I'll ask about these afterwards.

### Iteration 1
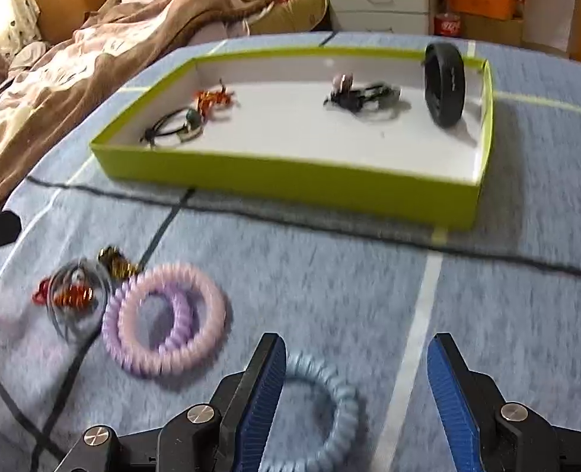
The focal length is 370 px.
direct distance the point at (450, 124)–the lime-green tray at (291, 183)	112 mm
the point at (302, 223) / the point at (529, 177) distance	136 mm
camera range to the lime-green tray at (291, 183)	190 mm
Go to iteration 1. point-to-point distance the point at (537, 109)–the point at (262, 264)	231 mm
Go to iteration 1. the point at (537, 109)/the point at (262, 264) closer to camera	the point at (262, 264)

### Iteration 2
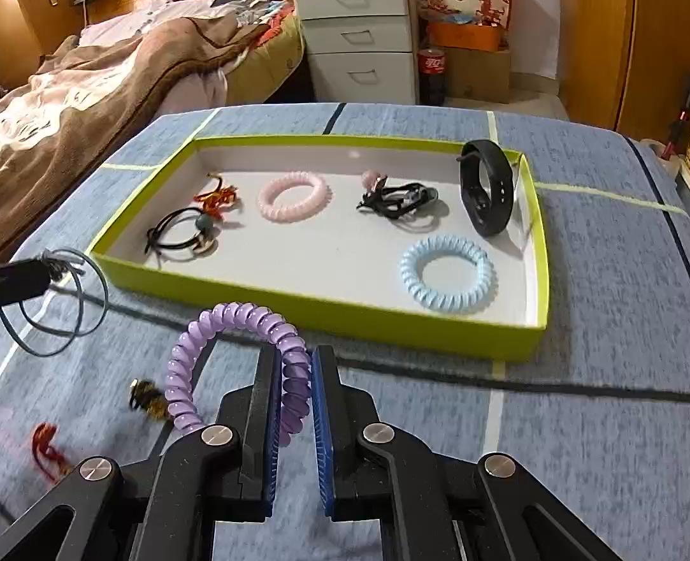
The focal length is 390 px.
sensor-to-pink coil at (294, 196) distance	292 mm
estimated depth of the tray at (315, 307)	191 mm
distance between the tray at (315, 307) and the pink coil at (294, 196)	130 mm
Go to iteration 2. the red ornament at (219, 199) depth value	287 mm
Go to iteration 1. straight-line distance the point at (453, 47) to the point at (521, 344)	178 mm

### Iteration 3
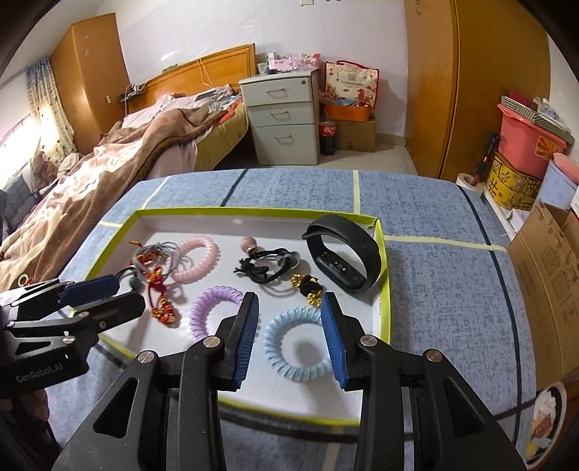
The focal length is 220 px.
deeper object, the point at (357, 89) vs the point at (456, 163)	the point at (357, 89)
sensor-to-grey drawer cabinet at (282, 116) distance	1100 mm
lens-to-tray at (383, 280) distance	138 mm
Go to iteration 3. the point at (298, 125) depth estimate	1130 mm
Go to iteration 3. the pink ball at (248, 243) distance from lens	195 mm
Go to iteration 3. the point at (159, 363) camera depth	64 mm
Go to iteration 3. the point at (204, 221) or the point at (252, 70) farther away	the point at (252, 70)
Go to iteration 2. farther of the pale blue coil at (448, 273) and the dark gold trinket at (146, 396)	the pale blue coil
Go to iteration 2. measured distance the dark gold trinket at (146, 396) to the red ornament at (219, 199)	165 mm
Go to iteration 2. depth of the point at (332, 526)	145 mm
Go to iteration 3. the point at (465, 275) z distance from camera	153 mm
